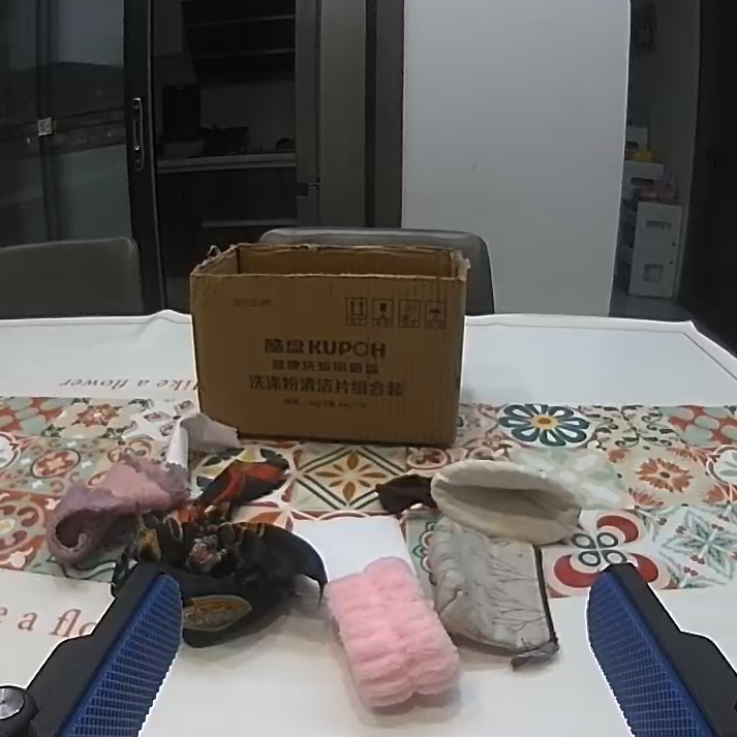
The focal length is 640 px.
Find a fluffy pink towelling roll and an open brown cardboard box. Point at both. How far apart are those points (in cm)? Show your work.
Fluffy pink towelling roll: pixel (390, 634), depth ≈ 31.2 cm
Open brown cardboard box: pixel (328, 349), depth ≈ 53.4 cm
Difference across the image ≈ 17.0 cm
Depth difference = 53.4 − 31.2 = 22.2 cm
Total distance = √(difference across the image² + depth difference²) = √(17.0² + 22.2²) = 28.0 cm
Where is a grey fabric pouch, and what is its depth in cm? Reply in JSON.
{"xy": [488, 587], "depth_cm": 38.1}
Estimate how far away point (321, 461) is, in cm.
54.9
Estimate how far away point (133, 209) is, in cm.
174.6
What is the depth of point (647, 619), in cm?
9.5
